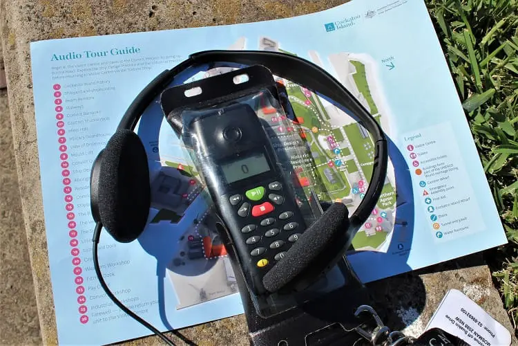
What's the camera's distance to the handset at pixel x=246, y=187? Approximately 45.6 centimeters.
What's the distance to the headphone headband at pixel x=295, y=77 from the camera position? Somewhere near 52.0 centimeters.
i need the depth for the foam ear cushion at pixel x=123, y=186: Its depth is about 44.5 centimeters.
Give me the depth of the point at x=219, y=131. Approximately 46.2 centimeters.
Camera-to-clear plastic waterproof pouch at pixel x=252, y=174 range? Maybe 45.8 centimeters.
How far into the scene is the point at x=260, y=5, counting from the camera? The point at x=260, y=5 sits about 54.8 centimeters away.
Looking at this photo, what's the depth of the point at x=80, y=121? The depth is 49.7 centimeters.
